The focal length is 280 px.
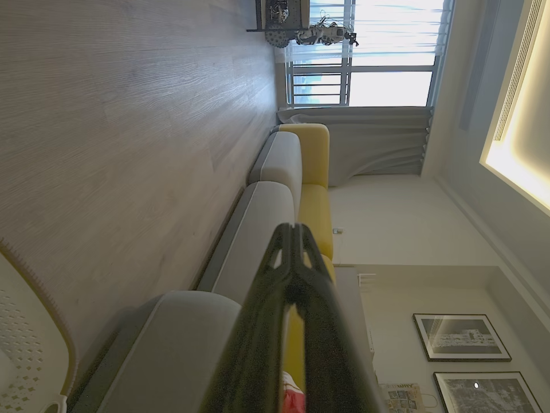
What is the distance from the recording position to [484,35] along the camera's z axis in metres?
2.988

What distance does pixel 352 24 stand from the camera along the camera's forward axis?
3.232 meters

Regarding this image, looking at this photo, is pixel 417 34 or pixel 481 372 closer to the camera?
pixel 481 372

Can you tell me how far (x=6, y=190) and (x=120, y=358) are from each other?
1.278 feet

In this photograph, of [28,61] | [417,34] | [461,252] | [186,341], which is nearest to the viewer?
[28,61]

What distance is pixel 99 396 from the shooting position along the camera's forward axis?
1.797 ft

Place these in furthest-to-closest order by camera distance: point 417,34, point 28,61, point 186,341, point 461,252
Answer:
1. point 417,34
2. point 461,252
3. point 186,341
4. point 28,61

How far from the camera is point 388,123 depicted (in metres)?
3.801

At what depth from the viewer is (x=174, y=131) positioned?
1.045 metres

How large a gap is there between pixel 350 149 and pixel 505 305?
8.329 feet

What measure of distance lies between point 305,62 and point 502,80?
2.347 m

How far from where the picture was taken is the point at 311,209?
8.939ft

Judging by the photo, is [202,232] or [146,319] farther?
[202,232]

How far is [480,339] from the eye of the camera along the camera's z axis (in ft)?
7.155

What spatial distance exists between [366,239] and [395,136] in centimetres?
184.7

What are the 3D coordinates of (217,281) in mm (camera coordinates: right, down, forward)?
(-230, 298, 1149)

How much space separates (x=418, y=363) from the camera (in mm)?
2048

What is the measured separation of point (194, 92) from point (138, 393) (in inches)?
42.46

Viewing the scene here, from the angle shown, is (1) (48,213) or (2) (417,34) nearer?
(1) (48,213)

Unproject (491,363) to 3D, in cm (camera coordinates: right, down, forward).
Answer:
(167.7, 122.7, 201.3)

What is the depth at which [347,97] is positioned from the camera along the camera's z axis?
3867 mm

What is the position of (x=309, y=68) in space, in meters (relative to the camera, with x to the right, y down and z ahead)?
(0.460, -1.892, 3.729)

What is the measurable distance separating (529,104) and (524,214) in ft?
3.862
